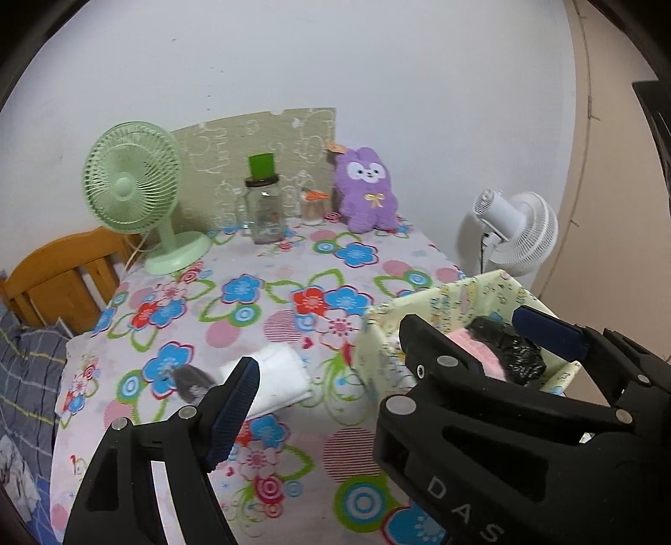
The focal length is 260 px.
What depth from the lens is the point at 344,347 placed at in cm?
31.4

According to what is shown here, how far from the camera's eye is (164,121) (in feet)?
1.329

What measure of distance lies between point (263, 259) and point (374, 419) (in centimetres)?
36.0

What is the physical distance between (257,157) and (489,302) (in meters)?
0.468

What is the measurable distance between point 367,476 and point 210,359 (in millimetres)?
232

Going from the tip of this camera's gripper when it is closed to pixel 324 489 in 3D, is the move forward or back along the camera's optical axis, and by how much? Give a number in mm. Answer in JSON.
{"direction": "forward", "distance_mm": 51}

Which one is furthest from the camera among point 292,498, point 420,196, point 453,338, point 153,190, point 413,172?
point 420,196

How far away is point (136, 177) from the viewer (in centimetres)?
29.7

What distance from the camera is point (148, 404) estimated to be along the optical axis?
0.763 feet

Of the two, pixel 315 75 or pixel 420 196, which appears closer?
pixel 315 75

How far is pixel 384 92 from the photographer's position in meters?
0.503

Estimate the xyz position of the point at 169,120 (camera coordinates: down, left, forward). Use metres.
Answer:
(-0.410, 0.401, 0.410)

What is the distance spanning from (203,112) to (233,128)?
92 millimetres

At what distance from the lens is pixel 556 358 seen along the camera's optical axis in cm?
20.0

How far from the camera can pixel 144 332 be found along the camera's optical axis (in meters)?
0.326

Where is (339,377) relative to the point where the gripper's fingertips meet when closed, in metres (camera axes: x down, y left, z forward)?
(0.060, -0.002, 0.149)

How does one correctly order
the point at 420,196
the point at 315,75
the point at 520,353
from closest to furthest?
the point at 520,353 < the point at 315,75 < the point at 420,196

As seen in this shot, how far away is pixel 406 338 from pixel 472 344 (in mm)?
195

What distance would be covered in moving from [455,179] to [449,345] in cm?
79.1

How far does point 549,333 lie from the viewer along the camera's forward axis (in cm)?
11.0

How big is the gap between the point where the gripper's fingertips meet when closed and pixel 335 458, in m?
0.141

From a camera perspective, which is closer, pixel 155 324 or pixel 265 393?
pixel 265 393

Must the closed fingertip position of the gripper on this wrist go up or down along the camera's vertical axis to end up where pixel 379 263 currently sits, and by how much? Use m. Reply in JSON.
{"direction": "up", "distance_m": 0.088}

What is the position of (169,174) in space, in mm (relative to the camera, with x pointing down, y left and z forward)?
(-202, 287, 337)

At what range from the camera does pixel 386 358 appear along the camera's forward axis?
0.189 metres

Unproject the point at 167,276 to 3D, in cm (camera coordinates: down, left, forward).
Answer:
(-3.3, 35.1, 44.8)

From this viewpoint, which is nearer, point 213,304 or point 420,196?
point 213,304
